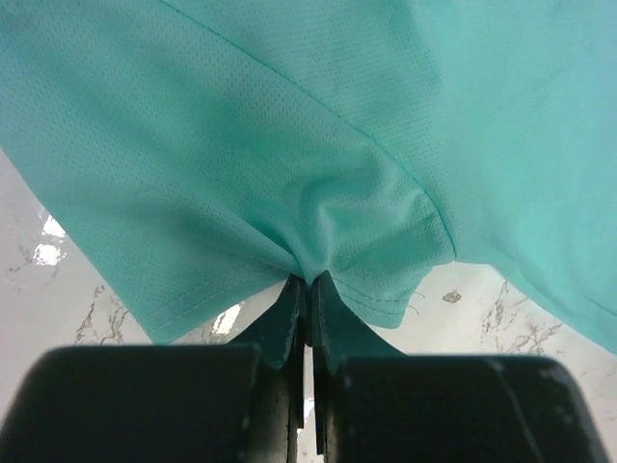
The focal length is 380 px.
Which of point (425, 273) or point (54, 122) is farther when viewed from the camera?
point (425, 273)

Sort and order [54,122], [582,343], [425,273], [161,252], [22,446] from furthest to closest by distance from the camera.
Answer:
[582,343] → [425,273] → [161,252] → [54,122] → [22,446]

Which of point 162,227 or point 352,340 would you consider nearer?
point 352,340

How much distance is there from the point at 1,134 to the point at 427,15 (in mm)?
141

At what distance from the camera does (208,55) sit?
11.7cm

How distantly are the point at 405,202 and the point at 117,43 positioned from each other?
0.362 ft

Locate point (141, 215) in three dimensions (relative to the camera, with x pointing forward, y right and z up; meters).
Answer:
(0.125, -0.057, 0.006)

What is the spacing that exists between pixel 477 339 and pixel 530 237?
0.200ft

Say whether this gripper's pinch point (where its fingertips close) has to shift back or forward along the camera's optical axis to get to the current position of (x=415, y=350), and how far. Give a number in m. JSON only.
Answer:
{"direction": "forward", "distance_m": 0.042}

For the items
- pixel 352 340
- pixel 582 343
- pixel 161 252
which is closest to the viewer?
pixel 352 340

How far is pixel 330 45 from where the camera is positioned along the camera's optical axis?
4.96 inches

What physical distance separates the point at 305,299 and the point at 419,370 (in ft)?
0.265

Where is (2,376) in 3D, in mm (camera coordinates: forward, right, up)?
(131, -109, -50)

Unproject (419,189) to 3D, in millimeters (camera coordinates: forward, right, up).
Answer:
(151, 42, 17)

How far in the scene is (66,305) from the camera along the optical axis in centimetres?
13.0

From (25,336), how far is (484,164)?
189 mm

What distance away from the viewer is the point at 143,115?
11.7 centimetres

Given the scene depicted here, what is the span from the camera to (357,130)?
0.455 ft

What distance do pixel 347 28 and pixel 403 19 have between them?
0.068 feet

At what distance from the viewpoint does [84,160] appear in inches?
4.47

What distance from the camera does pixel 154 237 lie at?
0.130m

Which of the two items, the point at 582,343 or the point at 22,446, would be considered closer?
the point at 22,446

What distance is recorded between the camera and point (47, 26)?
102mm

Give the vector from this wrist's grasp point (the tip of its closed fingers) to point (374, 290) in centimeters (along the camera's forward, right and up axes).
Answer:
(0.8, 2.7, -0.5)

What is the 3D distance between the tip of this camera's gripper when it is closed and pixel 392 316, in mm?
45

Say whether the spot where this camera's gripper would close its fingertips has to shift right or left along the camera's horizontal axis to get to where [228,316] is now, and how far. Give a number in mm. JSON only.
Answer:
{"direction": "left", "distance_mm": 33}

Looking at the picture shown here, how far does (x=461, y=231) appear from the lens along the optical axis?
16.5 cm
